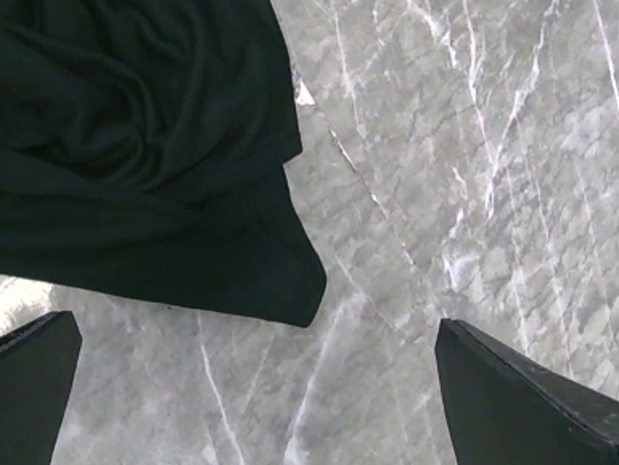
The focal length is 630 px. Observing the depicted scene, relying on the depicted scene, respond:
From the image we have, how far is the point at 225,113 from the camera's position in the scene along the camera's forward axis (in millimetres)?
285

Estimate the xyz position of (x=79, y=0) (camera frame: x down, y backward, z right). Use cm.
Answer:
(-9.6, -25.8, -9.5)

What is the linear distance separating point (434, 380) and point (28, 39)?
10.32 inches

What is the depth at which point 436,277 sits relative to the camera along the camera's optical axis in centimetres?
35.6

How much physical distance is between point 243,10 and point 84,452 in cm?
22.0

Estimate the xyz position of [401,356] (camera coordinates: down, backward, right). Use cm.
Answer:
(6.8, -34.4, 5.0)

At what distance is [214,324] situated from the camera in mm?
311

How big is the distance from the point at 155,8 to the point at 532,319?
0.879ft

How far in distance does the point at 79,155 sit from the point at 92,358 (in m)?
0.10

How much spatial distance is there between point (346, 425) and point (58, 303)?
159 millimetres

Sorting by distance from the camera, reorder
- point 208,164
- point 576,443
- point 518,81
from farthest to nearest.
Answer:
point 518,81 → point 208,164 → point 576,443

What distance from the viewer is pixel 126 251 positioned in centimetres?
28.6

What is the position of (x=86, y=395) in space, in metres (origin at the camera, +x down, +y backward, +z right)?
(0.076, -0.287, -0.105)

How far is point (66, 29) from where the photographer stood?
25.9 centimetres

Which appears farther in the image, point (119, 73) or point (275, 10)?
point (275, 10)

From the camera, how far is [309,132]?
33.8 centimetres

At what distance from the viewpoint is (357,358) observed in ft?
1.10

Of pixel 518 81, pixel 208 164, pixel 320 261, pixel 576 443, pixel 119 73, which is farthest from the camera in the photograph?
pixel 518 81

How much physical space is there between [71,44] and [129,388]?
0.16 meters

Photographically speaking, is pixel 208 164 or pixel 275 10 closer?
pixel 208 164

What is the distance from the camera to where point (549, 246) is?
384 millimetres

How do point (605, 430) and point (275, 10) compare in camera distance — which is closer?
point (605, 430)

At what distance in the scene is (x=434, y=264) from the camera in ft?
1.17
